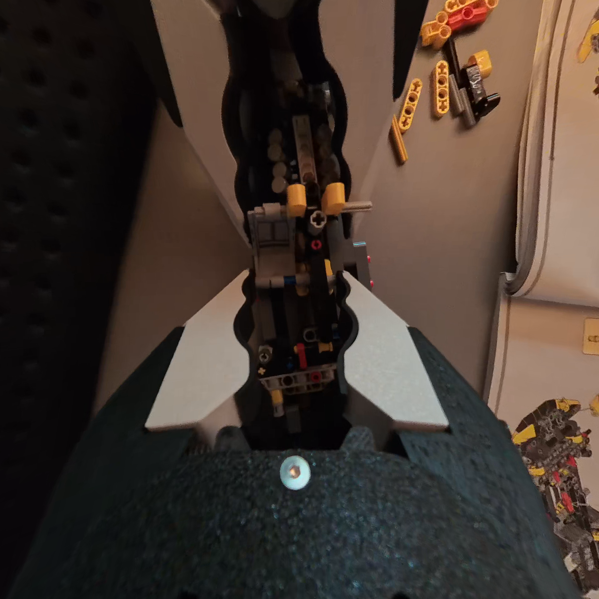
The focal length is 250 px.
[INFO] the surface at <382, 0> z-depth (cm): 7.9
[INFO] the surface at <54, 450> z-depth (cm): 15.6
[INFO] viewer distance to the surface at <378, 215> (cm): 16.7
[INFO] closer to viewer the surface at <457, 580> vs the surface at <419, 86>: surface at <457, 580>
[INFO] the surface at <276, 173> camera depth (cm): 12.8
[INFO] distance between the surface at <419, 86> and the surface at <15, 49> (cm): 22.9
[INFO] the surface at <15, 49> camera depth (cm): 13.5
